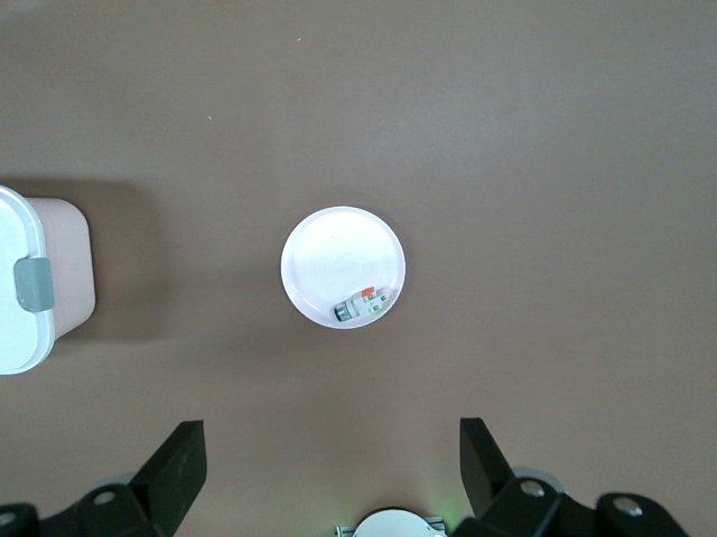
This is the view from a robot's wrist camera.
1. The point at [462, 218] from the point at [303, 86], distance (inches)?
11.7 inches
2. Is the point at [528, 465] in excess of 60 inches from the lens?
No
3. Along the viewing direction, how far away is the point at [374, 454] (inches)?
28.3 inches
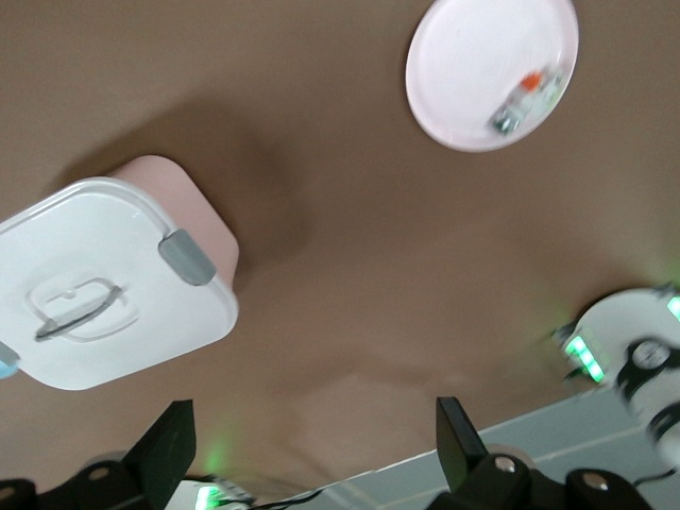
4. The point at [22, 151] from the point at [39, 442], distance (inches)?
29.2 inches
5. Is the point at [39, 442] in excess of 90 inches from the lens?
No
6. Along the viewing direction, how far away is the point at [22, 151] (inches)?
20.8 inches
